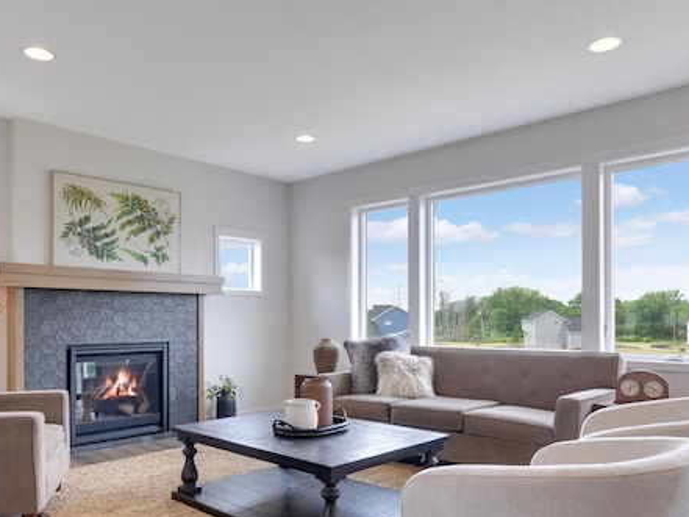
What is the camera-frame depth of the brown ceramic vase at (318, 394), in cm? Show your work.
Edge pixels: (319, 375), (318, 428)
Real size across the view ≈ 30.0 cm
Size in the image = √((319 − 318)² + (428 − 375)²) = 53 px
Focal length ≈ 560 px
Depth = focal length × real size / size in the image = 560 × 30.0 / 53 = 317.0 cm
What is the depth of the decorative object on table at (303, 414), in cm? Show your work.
Edge pixels: (283, 414), (318, 414)
Real size across the view ≈ 19.3 cm
Size in the image = 318 − 283 = 35 px
Depth = focal length × real size / size in the image = 560 × 19.3 / 35 = 308.8 cm
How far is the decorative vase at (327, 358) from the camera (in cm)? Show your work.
Edge pixels: (326, 338), (326, 374)
Real size across the view ≈ 33.2 cm
Size in the image = 374 − 338 = 36 px
Depth = focal length × real size / size in the image = 560 × 33.2 / 36 = 516.4 cm
